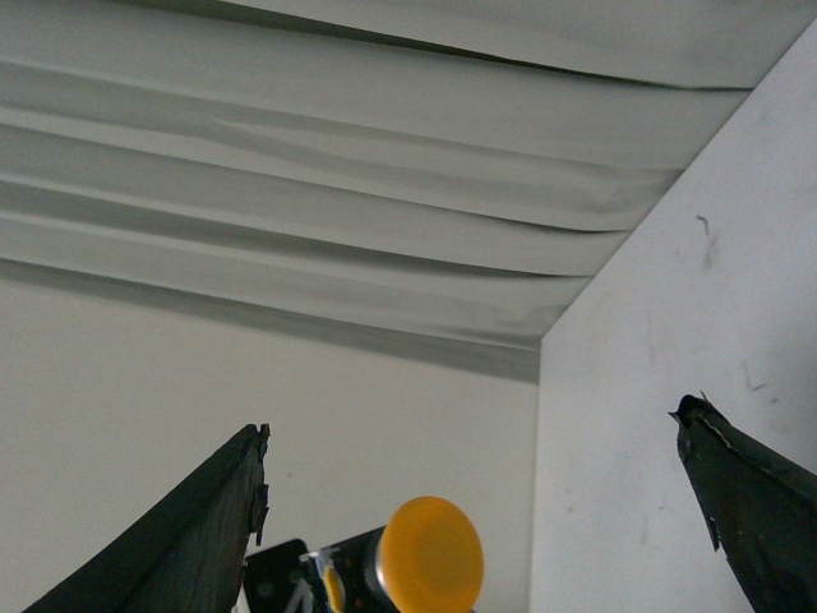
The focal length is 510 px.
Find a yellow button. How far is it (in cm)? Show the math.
Location: (432, 565)
Opposite edges: (379, 554), (481, 554)
Size in pixels = 481 - 379 = 102 px
Real size ≈ 3.7 cm
Distance from the camera = focal length · real size / size in pixels = 510 · 3.7 / 102 = 18.5 cm
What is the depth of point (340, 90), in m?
0.47
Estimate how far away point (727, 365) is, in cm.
44.5
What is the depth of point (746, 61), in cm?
43.7
